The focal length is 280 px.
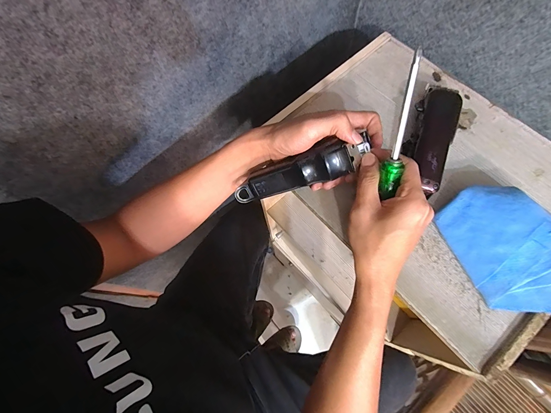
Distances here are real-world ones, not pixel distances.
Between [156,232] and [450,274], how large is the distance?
38.4 centimetres

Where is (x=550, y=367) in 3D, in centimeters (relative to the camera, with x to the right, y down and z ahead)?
(65.7, 38.6, 66.6)

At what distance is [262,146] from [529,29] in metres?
0.36

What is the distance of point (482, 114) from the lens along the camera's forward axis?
397 mm

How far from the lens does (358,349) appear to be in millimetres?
293

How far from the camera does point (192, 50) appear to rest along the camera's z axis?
0.39 m

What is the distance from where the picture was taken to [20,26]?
10.06 inches

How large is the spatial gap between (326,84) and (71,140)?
0.36 meters

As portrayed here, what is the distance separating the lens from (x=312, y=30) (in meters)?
0.55

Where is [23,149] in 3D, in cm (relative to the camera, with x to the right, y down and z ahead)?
(-29.8, -6.7, 33.0)

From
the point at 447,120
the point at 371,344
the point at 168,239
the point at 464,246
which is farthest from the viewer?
the point at 168,239

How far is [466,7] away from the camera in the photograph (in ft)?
1.25

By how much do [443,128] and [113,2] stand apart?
1.328 ft

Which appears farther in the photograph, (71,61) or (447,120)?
(447,120)

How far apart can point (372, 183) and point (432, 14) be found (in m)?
0.32

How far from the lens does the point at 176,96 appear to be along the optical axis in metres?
0.43

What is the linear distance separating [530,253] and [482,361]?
124 mm

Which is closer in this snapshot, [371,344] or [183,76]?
[371,344]

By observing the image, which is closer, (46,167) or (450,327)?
(450,327)

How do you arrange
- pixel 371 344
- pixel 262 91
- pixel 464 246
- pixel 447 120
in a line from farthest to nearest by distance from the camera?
pixel 262 91 → pixel 447 120 → pixel 464 246 → pixel 371 344

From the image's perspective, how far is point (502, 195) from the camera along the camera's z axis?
1.026ft

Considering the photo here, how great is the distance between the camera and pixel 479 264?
311mm

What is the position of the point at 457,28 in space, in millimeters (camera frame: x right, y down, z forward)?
(265, -261, 407)
